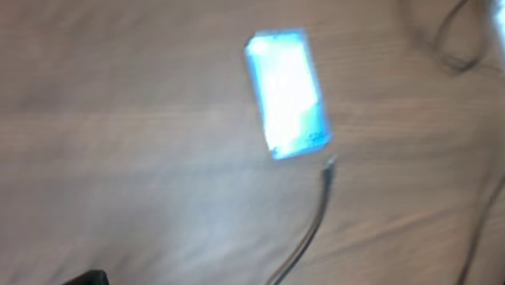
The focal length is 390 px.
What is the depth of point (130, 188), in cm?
42.1
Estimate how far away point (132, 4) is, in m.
0.458
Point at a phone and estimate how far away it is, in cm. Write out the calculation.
Position in the image: (277, 49)
Opposite edges: (273, 31), (302, 152)
Apparent span = sqrt((302 - 273)^2 + (152 - 31)^2) = 124 px
Real span ≈ 16.6 cm
Depth = focal length * real span / apparent span = 390 * 16.6 / 124 = 52.2 cm
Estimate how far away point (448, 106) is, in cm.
58.3
